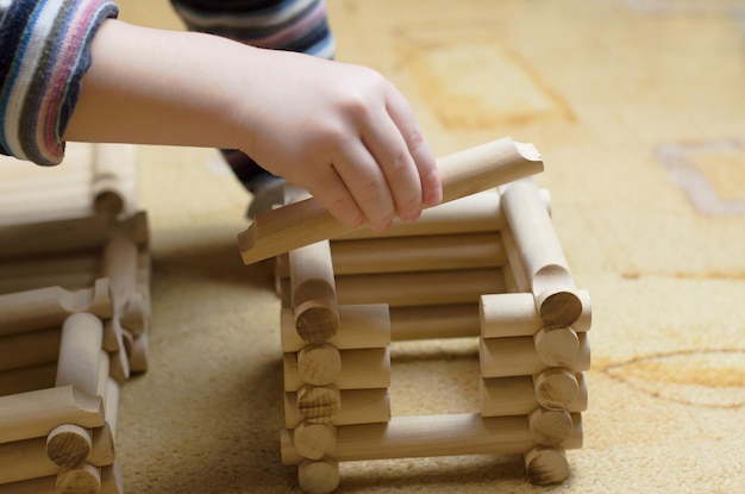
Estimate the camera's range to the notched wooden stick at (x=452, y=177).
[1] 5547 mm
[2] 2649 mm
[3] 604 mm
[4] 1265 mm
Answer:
3
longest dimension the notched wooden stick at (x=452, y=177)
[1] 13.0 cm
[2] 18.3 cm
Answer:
1
